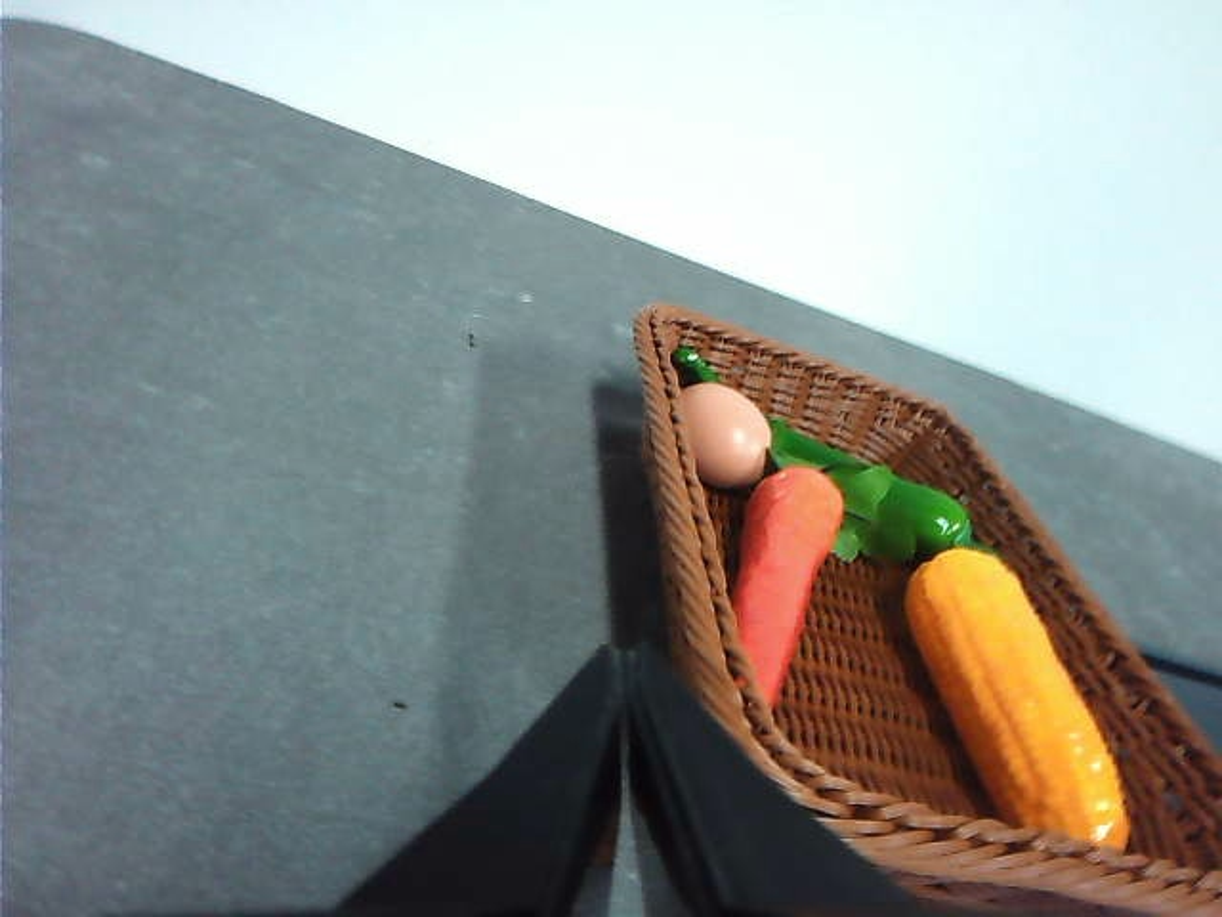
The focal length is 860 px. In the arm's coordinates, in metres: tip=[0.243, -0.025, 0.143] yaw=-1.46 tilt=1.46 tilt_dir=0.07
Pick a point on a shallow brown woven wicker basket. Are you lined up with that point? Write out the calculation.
Shallow brown woven wicker basket: at (665, 476)
Going straight down, the gripper lands: below the picture
Gap right in the picture ≈ 0.037 m
Gap up in the picture ≈ 0.179 m
Picture right, in the arm's axes = (cos(yaw), sin(yaw)) = (cos(-1.46), sin(-1.46)) = (0.111, -0.994)
Picture up, in the arm's axes = (-sin(yaw), cos(yaw)) = (0.994, 0.111)
Move = gap right × picture right + gap up × picture up = 0.037 × (0.111, -0.994) + 0.179 × (0.994, 0.111) = (0.182, -0.017) m
Target = tip + move = (0.243, -0.025) + (0.182, -0.017) = (0.425, -0.042) m
Distance to move = √(0.182² + (-0.017)²) = 0.183 m
Lined up (within 0.02 m)? 0.183 ≥ 0.02, so no
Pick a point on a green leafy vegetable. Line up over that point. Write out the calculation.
Green leafy vegetable: at (883, 505)
Going straight down, the gripper lands: below the picture
Gap right in the picture ≈ 0.158 m
Gap up in the picture ≈ 0.259 m
Picture right, in the arm's axes = (cos(yaw), sin(yaw)) = (cos(-1.46), sin(-1.46)) = (0.111, -0.994)
Picture up, in the arm's axes = (-sin(yaw), cos(yaw)) = (0.994, 0.111)
Move = gap right × picture right + gap up × picture up = 0.158 × (0.111, -0.994) + 0.259 × (0.994, 0.111) = (0.275, -0.128) m
Target = tip + move = (0.243, -0.025) + (0.275, -0.128) = (0.518, -0.153) m
Distance to move = √(0.275² + (-0.128)²) = 0.303 m
Already lined up (within 0.02 m)? 0.303 ≥ 0.02, so no
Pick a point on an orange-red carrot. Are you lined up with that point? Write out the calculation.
Orange-red carrot: at (781, 574)
Going straight down, the gripper lands: below the picture
Gap right in the picture ≈ 0.093 m
Gap up in the picture ≈ 0.175 m
Picture right, in the arm's axes = (cos(yaw), sin(yaw)) = (cos(-1.46), sin(-1.46)) = (0.111, -0.994)
Picture up, in the arm's axes = (-sin(yaw), cos(yaw)) = (0.994, 0.111)
Move = gap right × picture right + gap up × picture up = 0.093 × (0.111, -0.994) + 0.175 × (0.994, 0.111) = (0.184, -0.073) m
Target = tip + move = (0.243, -0.025) + (0.184, -0.073) = (0.427, -0.098) m
Distance to move = √(0.184² + (-0.073)²) = 0.198 m
Lined up (within 0.02 m)? 0.198 ≥ 0.02, so no
